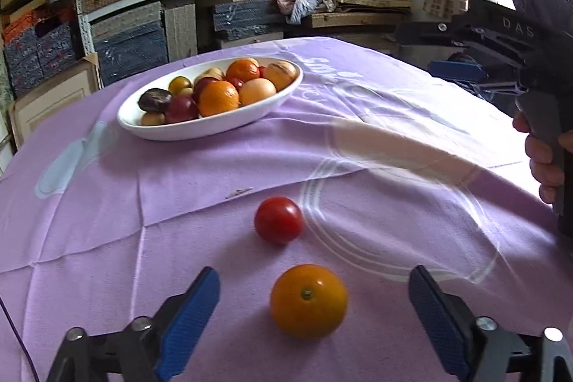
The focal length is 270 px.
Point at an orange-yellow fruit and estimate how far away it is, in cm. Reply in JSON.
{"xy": [307, 298], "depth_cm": 11.1}
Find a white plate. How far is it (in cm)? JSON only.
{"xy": [130, 114], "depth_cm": 27.9}
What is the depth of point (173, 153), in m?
0.24
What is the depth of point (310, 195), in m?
0.20
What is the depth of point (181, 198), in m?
0.20
